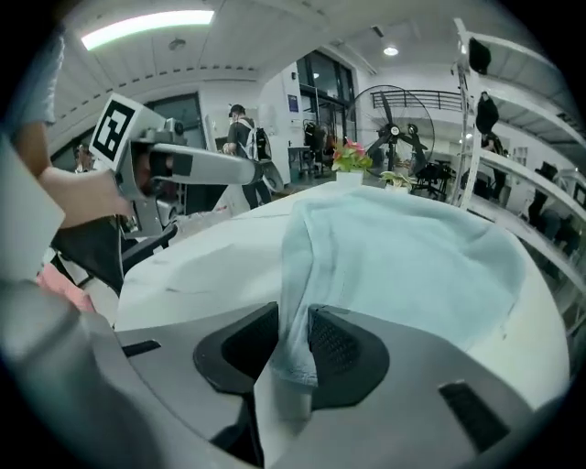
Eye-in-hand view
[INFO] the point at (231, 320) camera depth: 7 centimeters
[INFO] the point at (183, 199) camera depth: 15 centimeters
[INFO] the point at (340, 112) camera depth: 382 centimeters
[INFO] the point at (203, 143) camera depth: 212 centimeters
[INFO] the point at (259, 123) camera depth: 221 centimeters
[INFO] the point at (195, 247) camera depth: 22 centimeters
